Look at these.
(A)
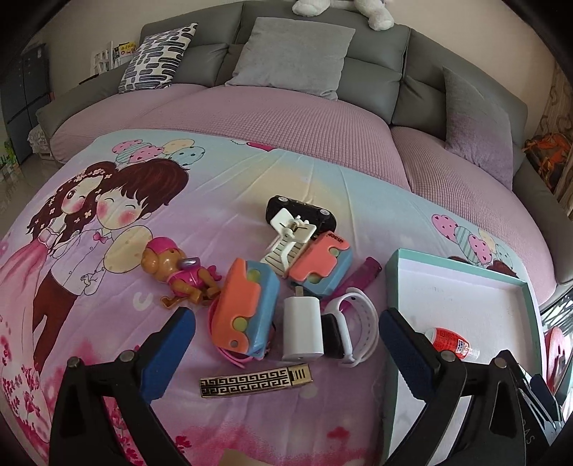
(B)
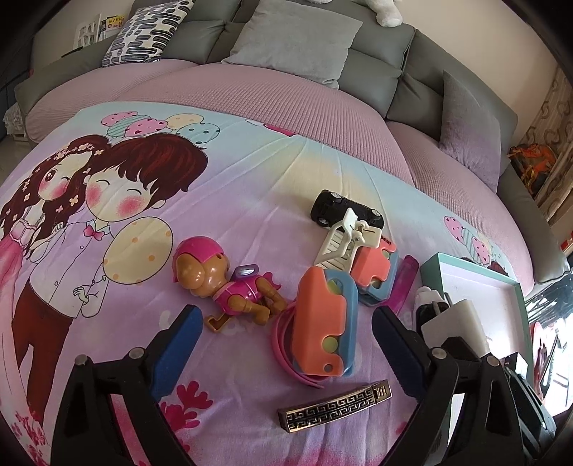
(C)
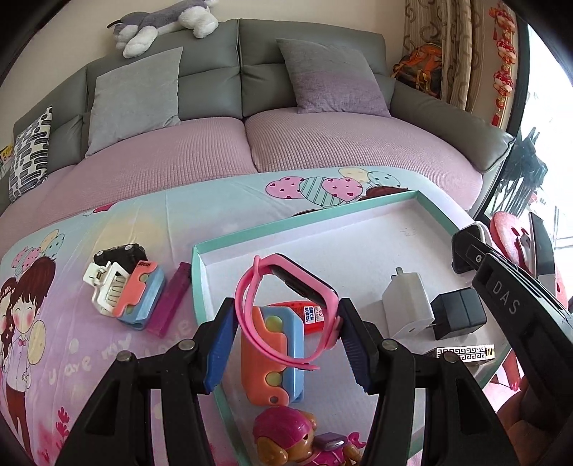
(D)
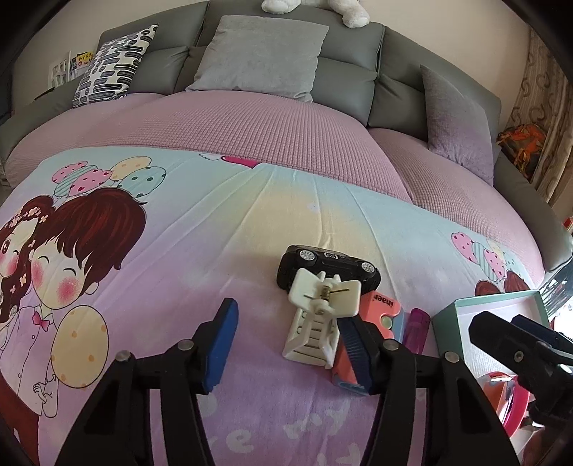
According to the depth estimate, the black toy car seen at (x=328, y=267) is 0.139 m from the camera.
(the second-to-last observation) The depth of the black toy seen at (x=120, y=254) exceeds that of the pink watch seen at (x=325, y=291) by 0.080 m.
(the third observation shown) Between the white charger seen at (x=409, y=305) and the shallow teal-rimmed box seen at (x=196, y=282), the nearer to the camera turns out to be the white charger.
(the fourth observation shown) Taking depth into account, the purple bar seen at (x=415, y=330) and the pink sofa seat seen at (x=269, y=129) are 0.362 m apart.
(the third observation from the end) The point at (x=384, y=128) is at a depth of 0.508 m.
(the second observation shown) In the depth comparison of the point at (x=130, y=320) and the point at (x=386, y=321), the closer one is the point at (x=386, y=321).
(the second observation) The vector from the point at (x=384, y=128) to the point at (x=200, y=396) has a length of 0.672 m.
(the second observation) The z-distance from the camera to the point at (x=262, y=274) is 0.168 m.
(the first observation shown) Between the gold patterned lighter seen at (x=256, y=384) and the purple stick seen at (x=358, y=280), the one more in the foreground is the gold patterned lighter.
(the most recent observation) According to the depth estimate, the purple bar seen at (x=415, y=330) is 0.138 m from the camera.
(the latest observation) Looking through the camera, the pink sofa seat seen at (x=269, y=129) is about 0.345 m away.
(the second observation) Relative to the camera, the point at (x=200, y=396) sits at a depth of 0.107 m.
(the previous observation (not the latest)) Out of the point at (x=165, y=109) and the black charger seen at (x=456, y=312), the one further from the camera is the point at (x=165, y=109).
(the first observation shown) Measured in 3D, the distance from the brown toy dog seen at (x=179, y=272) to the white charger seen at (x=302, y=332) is 0.109 m.
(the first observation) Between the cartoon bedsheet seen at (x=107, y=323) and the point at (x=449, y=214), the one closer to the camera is the cartoon bedsheet seen at (x=107, y=323).
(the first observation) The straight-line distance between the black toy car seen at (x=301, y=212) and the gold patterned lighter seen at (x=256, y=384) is 0.162 m.
